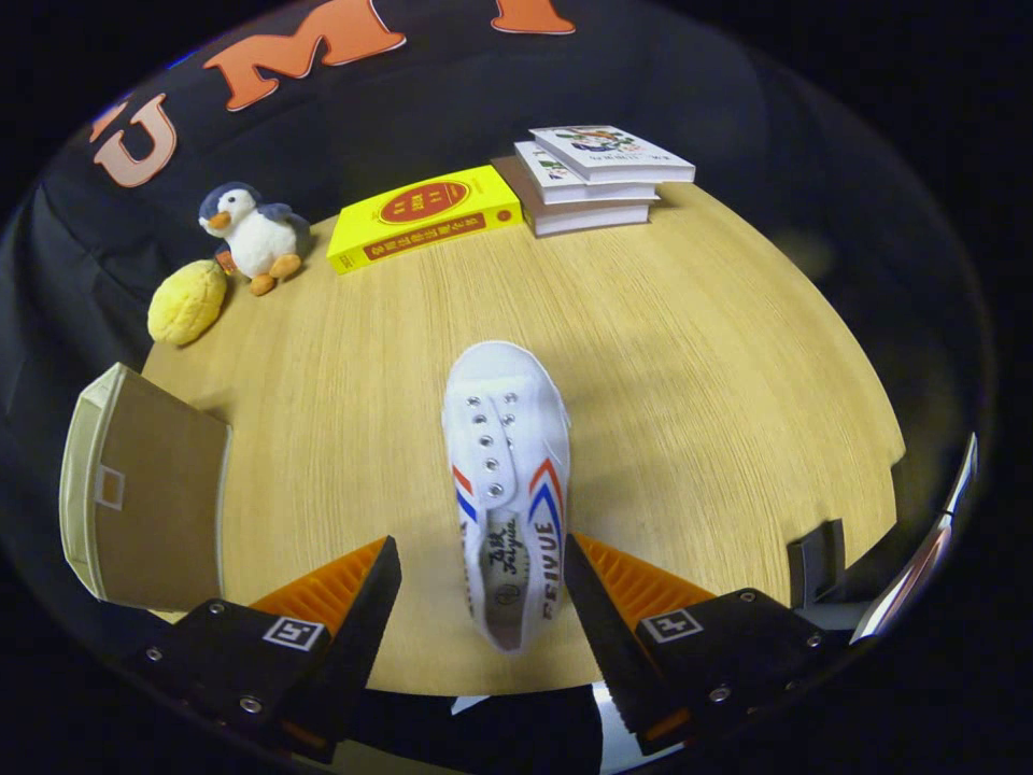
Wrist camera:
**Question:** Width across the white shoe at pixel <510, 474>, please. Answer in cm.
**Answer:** Just about 6.5 cm.

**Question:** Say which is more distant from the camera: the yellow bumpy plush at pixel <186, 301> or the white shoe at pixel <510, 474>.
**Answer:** Probably the yellow bumpy plush.

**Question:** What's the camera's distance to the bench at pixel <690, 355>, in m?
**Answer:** It's 0.266 m away.

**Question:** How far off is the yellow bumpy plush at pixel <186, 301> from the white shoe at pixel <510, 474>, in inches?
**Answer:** It comes to 22.7 in.

